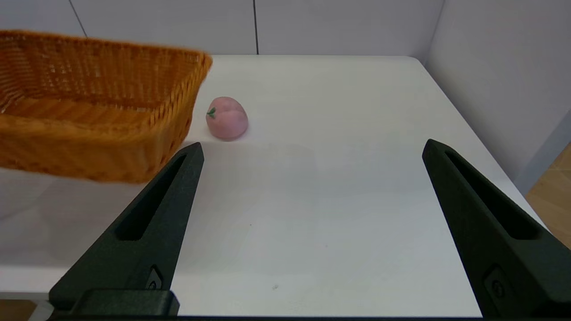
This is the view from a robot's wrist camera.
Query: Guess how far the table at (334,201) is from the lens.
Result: 33.1 cm
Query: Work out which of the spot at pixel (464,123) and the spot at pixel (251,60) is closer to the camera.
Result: the spot at pixel (464,123)
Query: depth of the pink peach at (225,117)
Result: 40.3 cm
